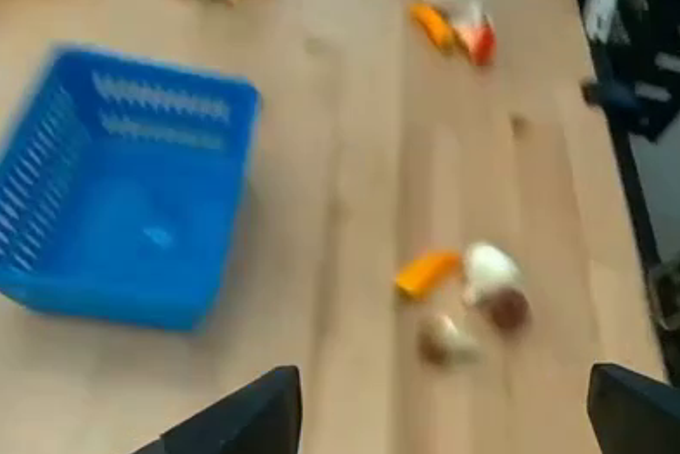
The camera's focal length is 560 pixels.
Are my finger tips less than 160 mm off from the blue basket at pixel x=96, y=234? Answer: No.
